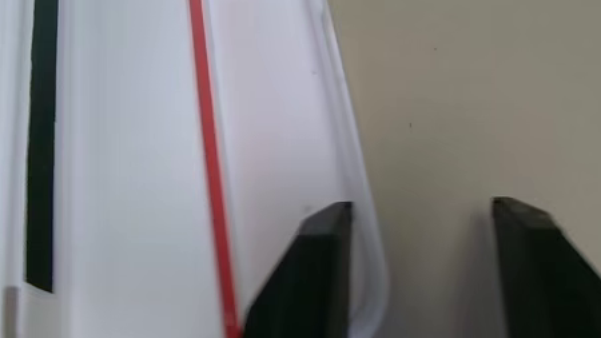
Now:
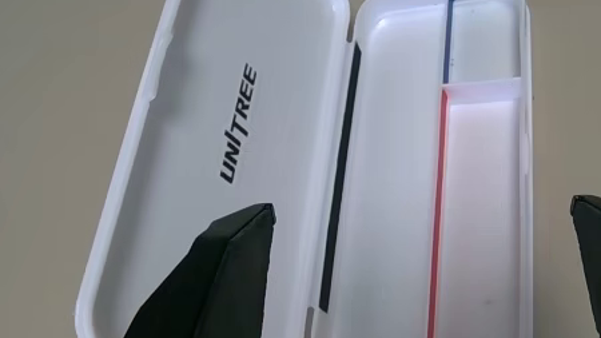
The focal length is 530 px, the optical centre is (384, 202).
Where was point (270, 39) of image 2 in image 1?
out of view
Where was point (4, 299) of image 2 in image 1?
out of view
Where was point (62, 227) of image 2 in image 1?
out of view
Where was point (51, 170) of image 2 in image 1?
out of view
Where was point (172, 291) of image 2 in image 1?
on the gripper
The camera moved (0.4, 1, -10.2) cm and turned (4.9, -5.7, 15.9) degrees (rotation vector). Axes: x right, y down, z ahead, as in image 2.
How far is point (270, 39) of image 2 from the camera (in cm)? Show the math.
Same point in image 1: out of view, so can't triangulate
Depth by eye ≈ 23.6 cm
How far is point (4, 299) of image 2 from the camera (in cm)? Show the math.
Same point in image 1: out of view, so can't triangulate
Depth by eye ≈ 29.1 cm
